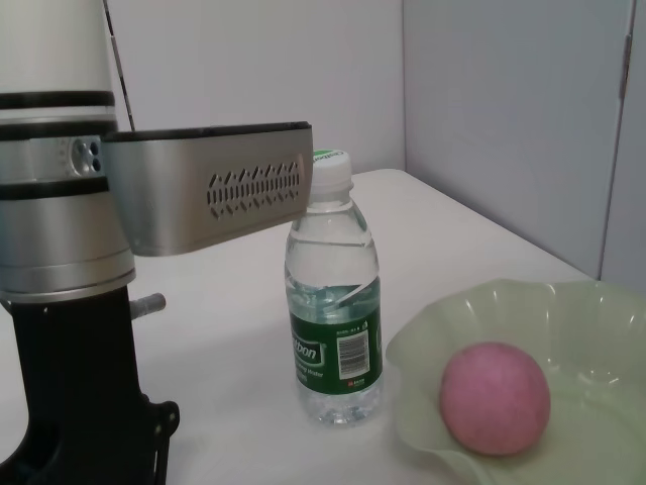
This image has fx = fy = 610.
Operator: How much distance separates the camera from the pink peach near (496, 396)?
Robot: about 35.3 centimetres
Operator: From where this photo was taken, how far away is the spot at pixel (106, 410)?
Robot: about 27.0 centimetres
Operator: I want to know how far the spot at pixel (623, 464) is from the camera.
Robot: about 36.5 centimetres
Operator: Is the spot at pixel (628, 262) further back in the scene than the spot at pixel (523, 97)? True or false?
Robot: false
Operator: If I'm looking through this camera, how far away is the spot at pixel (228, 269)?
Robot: about 63.6 centimetres
